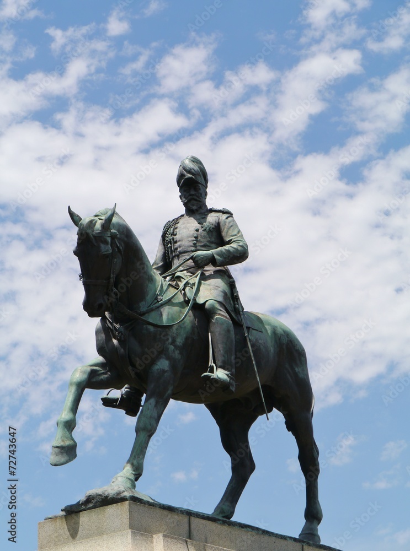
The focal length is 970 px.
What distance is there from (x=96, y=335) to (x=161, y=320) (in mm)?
880

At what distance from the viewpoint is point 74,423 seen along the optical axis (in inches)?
453

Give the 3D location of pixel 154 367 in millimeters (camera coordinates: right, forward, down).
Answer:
(-625, 12117, 1144)

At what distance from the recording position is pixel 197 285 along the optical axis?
1313 centimetres

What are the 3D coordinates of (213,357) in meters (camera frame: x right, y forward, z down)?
(0.11, 12.65, 1.07)

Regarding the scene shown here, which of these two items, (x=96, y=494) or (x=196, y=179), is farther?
(x=196, y=179)

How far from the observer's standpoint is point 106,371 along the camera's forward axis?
1238 centimetres

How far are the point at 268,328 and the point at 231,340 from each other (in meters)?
1.45

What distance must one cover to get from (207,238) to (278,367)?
2.17 metres

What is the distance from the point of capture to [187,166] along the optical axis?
1413 cm

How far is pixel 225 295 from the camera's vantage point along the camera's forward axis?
13211 millimetres

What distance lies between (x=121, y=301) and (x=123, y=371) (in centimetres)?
90

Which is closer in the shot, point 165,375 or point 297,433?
point 165,375

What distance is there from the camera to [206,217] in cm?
1419

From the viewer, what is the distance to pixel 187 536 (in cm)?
1127

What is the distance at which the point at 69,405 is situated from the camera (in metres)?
11.6

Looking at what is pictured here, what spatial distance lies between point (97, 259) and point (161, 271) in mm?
2566

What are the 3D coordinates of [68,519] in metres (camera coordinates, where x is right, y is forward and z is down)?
(-1.56, 11.09, 2.78)

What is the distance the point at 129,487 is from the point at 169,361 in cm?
183

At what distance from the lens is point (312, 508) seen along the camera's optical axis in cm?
1419

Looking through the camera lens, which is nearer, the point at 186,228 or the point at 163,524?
the point at 163,524
